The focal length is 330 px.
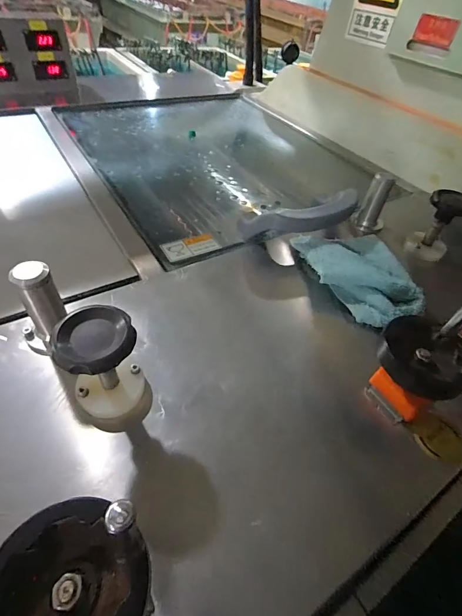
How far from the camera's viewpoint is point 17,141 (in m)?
1.040

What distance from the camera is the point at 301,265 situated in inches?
23.07

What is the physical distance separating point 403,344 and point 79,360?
0.325 meters

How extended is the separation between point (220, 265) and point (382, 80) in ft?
2.356

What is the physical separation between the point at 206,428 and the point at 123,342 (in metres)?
0.135

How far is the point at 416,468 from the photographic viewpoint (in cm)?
36.1

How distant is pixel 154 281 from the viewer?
513 mm

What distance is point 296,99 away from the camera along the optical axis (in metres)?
1.074

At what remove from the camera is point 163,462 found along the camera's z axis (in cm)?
33.2

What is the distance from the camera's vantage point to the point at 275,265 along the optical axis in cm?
58.2

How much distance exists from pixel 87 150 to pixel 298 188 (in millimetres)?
575

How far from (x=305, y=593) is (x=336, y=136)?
1046 millimetres

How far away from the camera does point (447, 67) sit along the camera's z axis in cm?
70.6

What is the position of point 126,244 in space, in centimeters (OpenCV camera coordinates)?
(-18.3, -11.1, 56.9)

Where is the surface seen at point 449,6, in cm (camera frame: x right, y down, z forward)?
(45.1, -62.1, 67.4)

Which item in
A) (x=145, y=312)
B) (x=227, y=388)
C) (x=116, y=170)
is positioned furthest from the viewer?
(x=116, y=170)

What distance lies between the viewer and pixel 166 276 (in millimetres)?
524

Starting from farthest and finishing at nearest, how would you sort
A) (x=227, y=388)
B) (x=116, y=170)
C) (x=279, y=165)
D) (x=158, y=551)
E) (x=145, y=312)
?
1. (x=279, y=165)
2. (x=116, y=170)
3. (x=145, y=312)
4. (x=227, y=388)
5. (x=158, y=551)

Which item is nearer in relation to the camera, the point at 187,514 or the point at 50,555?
the point at 50,555

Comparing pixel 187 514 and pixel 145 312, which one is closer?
pixel 187 514

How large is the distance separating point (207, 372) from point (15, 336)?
0.249 meters

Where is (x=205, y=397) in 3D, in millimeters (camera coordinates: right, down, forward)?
(-30, 106, 386)

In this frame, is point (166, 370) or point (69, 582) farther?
point (166, 370)
